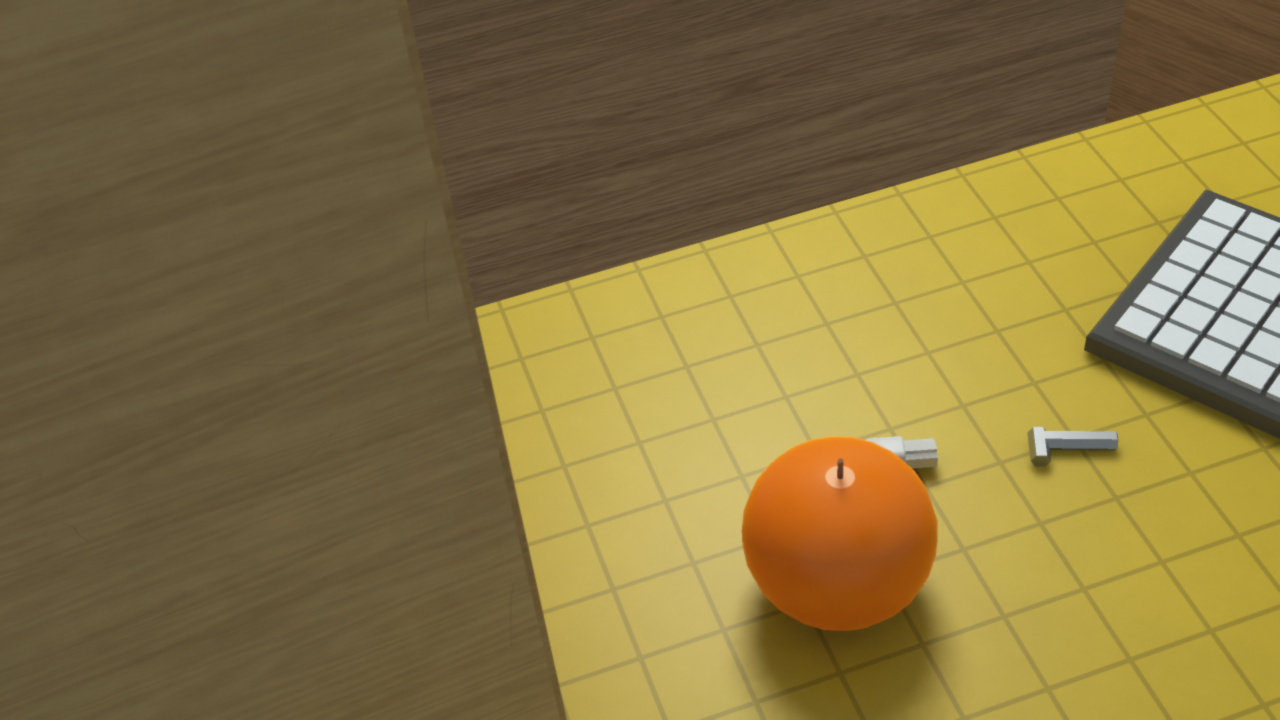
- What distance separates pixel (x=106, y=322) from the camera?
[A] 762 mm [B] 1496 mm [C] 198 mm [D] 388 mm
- D
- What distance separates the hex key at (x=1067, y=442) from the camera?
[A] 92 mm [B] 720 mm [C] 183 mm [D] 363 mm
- B
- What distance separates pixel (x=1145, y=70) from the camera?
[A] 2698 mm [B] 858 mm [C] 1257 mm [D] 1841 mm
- D
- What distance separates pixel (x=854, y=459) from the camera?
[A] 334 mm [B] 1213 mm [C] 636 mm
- C
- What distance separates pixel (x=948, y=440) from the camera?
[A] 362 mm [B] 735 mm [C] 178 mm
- B
